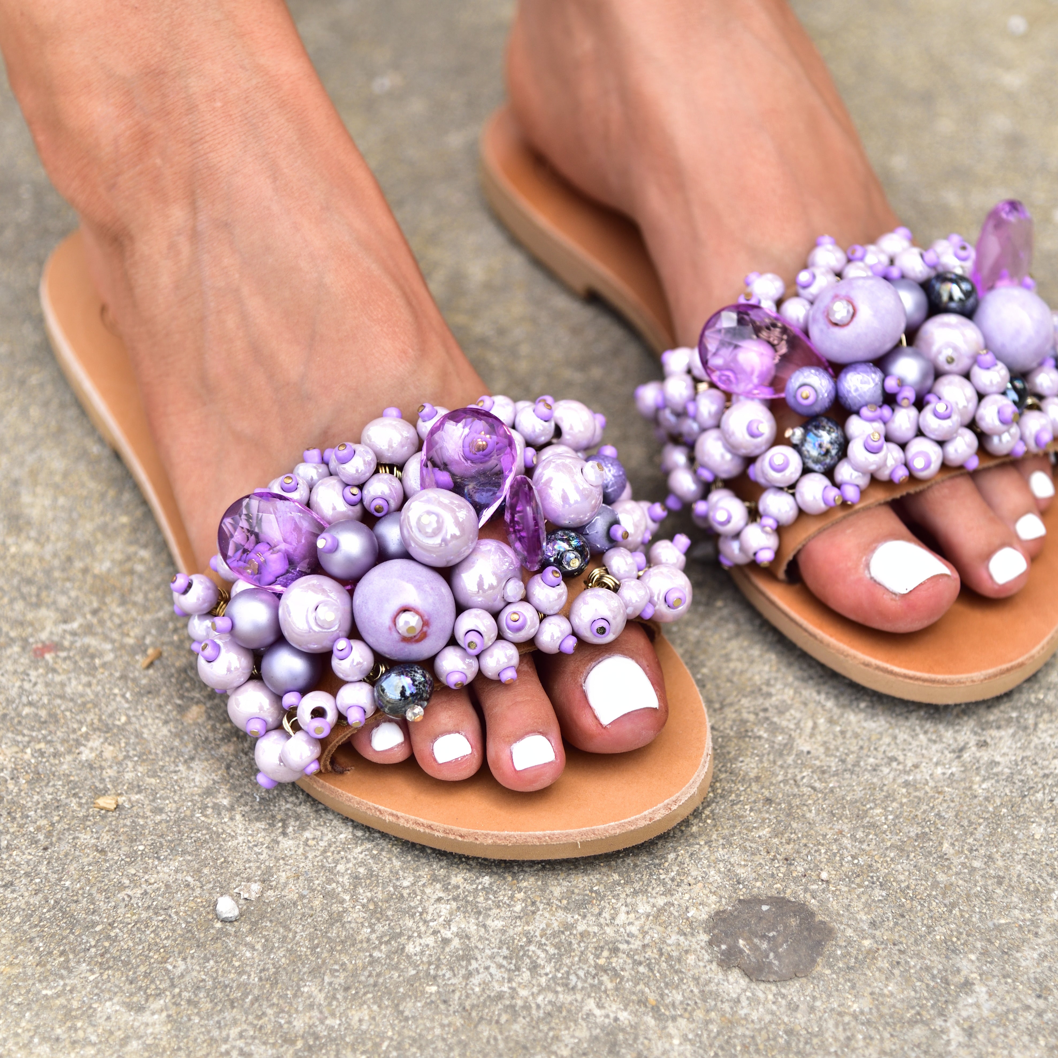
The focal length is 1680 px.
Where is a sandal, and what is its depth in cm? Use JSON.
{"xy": [405, 788], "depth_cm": 37.3}
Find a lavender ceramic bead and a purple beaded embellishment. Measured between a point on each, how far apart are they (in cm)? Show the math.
Lavender ceramic bead: at (857, 321), depth ≈ 40.1 cm
Purple beaded embellishment: at (471, 458), depth ≈ 36.7 cm
Difference in the image plane ≈ 9.7 cm
Depth difference = 40.1 - 36.7 = 3.4 cm
Distance = sqrt(difference in the image plane^2 + depth difference^2) = sqrt(9.7^2 + 3.4^2) = 10.3 cm
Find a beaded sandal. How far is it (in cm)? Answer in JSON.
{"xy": [405, 688], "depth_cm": 36.0}
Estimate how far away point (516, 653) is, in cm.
36.9
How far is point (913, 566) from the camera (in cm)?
39.2
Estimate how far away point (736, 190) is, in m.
0.439
